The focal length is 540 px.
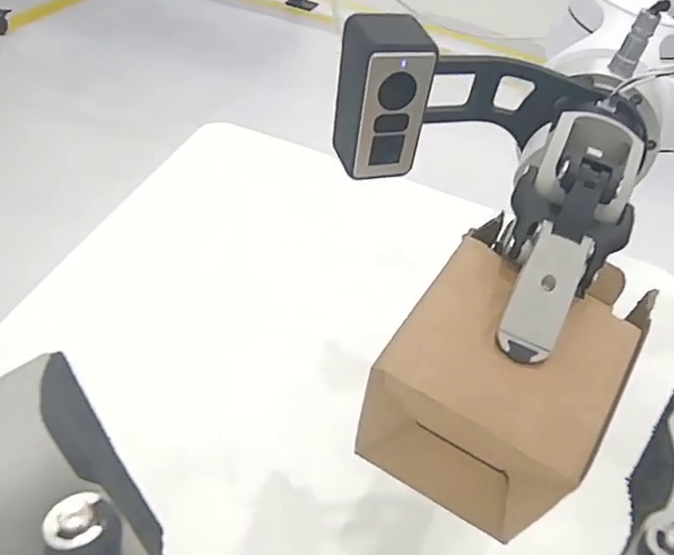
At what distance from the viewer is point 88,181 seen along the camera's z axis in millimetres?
1627

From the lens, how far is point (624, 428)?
0.43 meters

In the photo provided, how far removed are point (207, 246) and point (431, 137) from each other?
6.174 ft

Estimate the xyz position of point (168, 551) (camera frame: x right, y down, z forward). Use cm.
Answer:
(-9.8, 15.6, 29.8)

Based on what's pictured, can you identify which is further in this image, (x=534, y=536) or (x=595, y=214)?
(x=534, y=536)

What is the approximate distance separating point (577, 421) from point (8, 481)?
0.542 feet

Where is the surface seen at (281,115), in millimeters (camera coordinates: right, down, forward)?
(-198, -584, 2112)

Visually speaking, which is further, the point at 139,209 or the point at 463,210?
the point at 463,210

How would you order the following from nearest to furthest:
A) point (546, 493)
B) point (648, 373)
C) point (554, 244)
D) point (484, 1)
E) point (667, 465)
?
point (667, 465)
point (546, 493)
point (554, 244)
point (648, 373)
point (484, 1)

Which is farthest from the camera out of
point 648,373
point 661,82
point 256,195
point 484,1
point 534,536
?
point 484,1

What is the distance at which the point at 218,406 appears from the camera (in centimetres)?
38.2

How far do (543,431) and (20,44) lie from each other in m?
2.60

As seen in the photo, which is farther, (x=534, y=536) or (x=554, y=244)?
(x=534, y=536)

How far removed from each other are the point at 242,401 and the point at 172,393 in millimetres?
49

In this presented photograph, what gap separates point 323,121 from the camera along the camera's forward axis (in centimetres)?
213.6

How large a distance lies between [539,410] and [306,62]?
255.1 cm

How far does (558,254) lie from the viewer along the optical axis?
196 millimetres

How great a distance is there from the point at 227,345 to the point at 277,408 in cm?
7.0

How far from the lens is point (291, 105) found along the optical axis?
219.2 cm

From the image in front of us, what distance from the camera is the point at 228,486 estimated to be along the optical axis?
1.099 feet

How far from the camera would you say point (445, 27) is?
115.61 inches

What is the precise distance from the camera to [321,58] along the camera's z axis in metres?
2.59

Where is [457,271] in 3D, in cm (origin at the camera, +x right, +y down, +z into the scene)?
(4.8, -0.3, 21.5)
